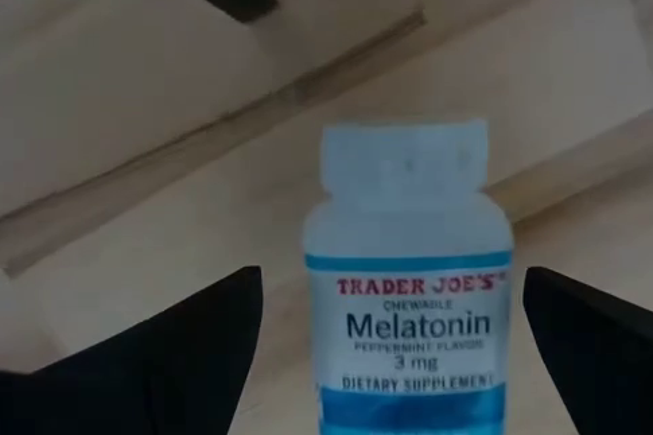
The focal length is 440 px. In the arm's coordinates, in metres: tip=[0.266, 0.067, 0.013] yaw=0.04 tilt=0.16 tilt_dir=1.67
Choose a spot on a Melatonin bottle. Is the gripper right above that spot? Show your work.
Melatonin bottle: pixel (407, 283)
Where the gripper would land: (401, 289)
Gap right in the image: about 0.000 m
Gap up in the image: about 0.007 m
Image right, in the arm's axes = (cos(yaw), sin(yaw)) = (cos(0.04), sin(0.04)) = (0.999, 0.040)
Image up, in the arm's axes = (-sin(yaw), cos(yaw)) = (-0.040, 0.999)
Move = gap right * image right + gap up * image up = 0.000 * (0.999, 0.040) + 0.007 * (-0.040, 0.999) = (0.000, 0.007) m
Target = tip + move = (0.266, 0.067) + (0.000, 0.007) = (0.266, 0.074) m
Length of the move = sqrt(0.000^2 + 0.007^2) = 0.007 m
Lined up (within 0.02 m)? 0.007 < 0.02, so yes
